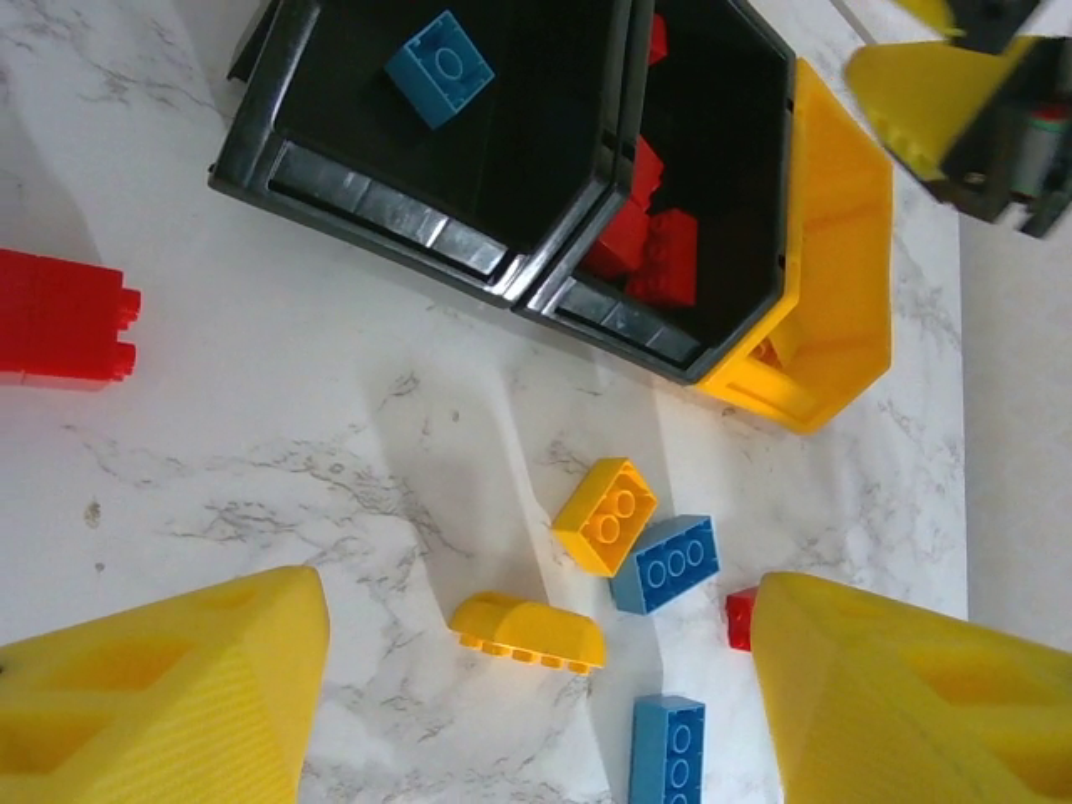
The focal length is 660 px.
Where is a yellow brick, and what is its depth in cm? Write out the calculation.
Position in the image: (603, 515)
Opposite edges: (575, 562), (637, 469)
Size in the image = √((637 − 575)² + (562 − 469)²) = 112 px
Real size ≈ 5.4 cm
Distance from the camera = focal length × real size ÷ size in the image = 660 × 5.4 ÷ 112 = 31.8 cm
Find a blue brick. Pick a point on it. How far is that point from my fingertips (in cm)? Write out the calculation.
Where the fingertips would meet: pixel (540, 603), depth ≈ 9.5 cm
Blue brick: pixel (665, 565), depth ≈ 33.0 cm
Forward = object depth − fingertip depth = 33.0 − 9.5 = 23.5 cm
Right of the fingertips ≈ 6.5 cm
Down from the fingertips ≈ 5.4 cm
Total distance = √(forward² + right² + down²) = √(23.5² + 6.5² + 5.4²) = 25.0 cm
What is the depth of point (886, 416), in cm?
56.2
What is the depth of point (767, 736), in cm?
40.9
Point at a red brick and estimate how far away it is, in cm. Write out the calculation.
Position in the image: (66, 320)
Opposite edges: (62, 382), (72, 262)
Size in the image = √((72 − 62)² + (382 − 262)²) = 120 px
Real size ≈ 3.3 cm
Distance from the camera = focal length × real size ÷ size in the image = 660 × 3.3 ÷ 120 = 18.1 cm
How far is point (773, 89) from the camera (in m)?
0.34
